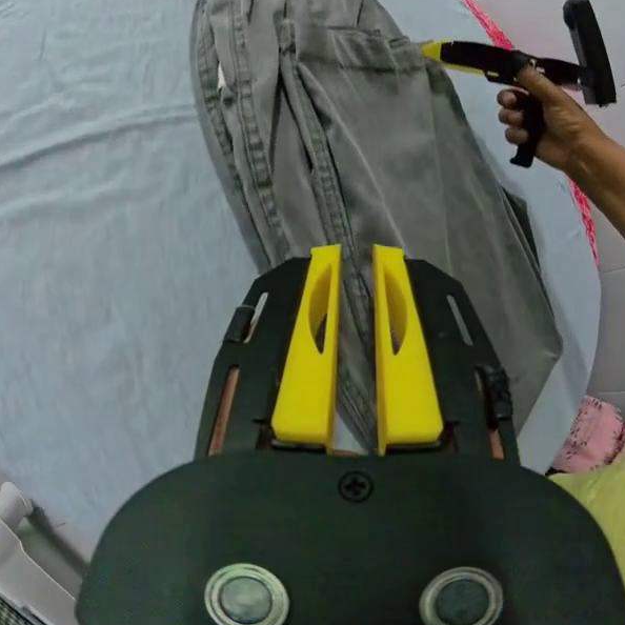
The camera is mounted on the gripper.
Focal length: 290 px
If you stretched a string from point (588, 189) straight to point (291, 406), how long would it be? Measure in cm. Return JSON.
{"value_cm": 33.9}
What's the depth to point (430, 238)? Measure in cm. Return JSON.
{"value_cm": 26.3}
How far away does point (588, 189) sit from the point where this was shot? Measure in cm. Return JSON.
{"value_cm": 19.5}
